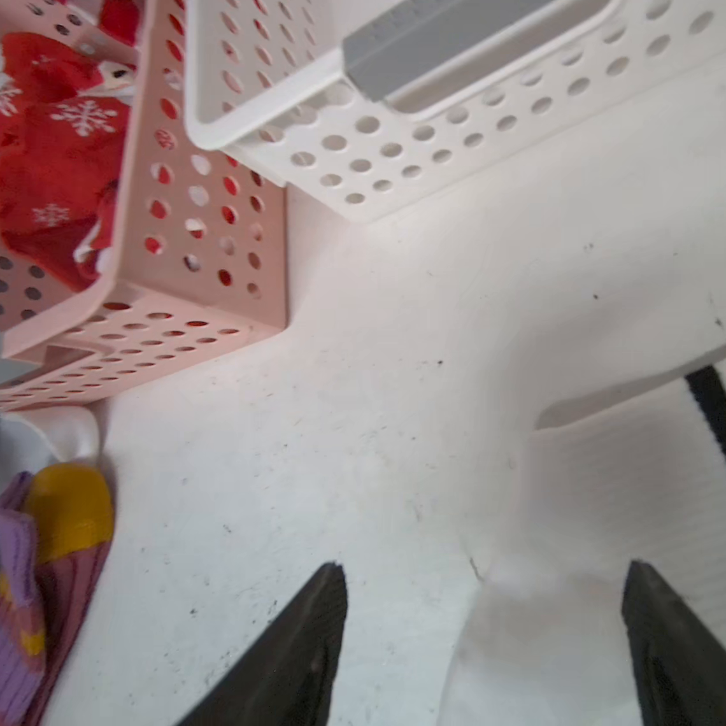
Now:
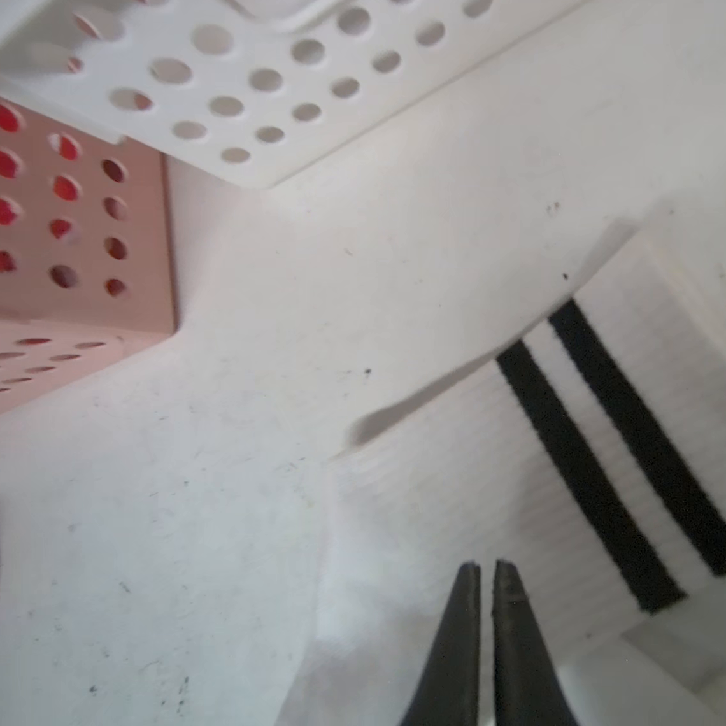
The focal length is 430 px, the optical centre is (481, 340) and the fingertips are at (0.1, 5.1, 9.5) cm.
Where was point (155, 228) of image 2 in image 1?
[277, 249]
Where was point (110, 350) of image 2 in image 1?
[238, 338]
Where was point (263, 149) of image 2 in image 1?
[375, 195]
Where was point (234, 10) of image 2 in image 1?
[387, 108]
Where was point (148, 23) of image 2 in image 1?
[332, 115]
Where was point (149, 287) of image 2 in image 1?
[272, 292]
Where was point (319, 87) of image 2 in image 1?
[425, 155]
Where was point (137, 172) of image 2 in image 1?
[269, 206]
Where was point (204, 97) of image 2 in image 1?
[349, 159]
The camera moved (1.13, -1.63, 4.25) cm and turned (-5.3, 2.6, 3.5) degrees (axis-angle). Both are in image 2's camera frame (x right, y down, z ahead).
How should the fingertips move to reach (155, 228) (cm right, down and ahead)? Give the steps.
In image 1: (277, 249)
Lens distortion: small
Corrected for the turn = (277, 249) rotated by (5.3, -2.6, -3.5) degrees = (241, 218)
Parallax in x = 241 − 155 = 86 px
Pixels from centre = 241 − 481 = -240 px
Depth = (focal length × move right − pixels from centre × move ahead) / parallax = (430 × 1.13 − (-240) × 4.25) / 86 = (485.9 − (-1020)) / 86 = 1505.9 / 86 = 17.5 cm
Right of the camera ≈ -13.3 cm
Down from the camera ≈ -4.3 cm
Offset = (right, down, depth) − fingertips = (-13.3, -4.3, 17.5) − (0.1, 5.1, 9.5) = (-13.4, -9.4, 8.0) cm
Between the fingers? no
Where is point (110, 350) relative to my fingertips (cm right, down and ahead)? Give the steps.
In image 1: (238, 338)
Lens distortion: small
Corrected for the turn = (238, 338) rotated by (5.3, -2.6, -3.5) degrees = (210, 313)
Parallax in x = 210 − 110 = 100 px
Pixels from centre = 210 − 481 = -271 px
Depth = (focal length × move right − pixels from centre × move ahead) / parallax = (430 × 1.13 − (-271) × 4.25) / 100 = (485.9 − (-1151.75)) / 100 = 1637.65 / 100 = 16.4 cm
Right of the camera = (x − centre x) × depth / focal length = (110 − 481) × 16.4 / 430 = -14.1 cm
Down from the camera = (y − centre y) × depth / focal length = (350 − 340) × 16.4 / 430 = 0.4 cm
Offset = (right, down, depth) − fingertips = (-14.1, 0.4, 16.4) − (0.1, 5.1, 9.5) = (-14.2, -4.7, 6.9) cm
Between the fingers? no
